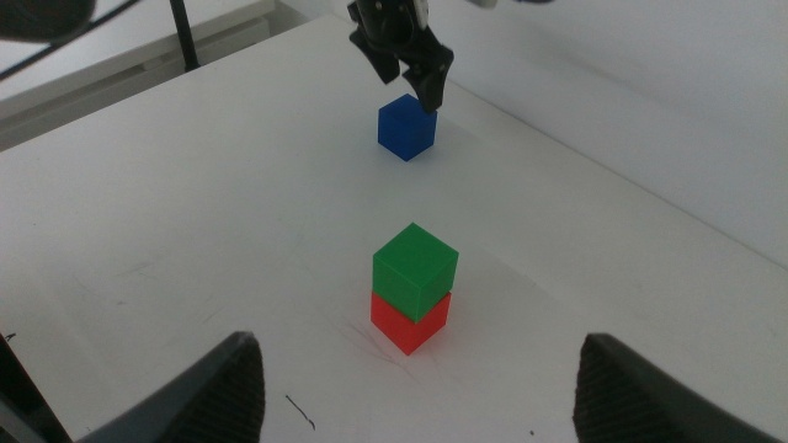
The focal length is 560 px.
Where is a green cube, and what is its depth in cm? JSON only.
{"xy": [414, 263], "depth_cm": 43.7}
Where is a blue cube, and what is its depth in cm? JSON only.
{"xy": [406, 123], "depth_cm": 63.3}
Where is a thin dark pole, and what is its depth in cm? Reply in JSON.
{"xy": [179, 17], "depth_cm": 77.2}
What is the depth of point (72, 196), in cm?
61.0
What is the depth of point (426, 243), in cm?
45.1
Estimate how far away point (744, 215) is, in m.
0.591
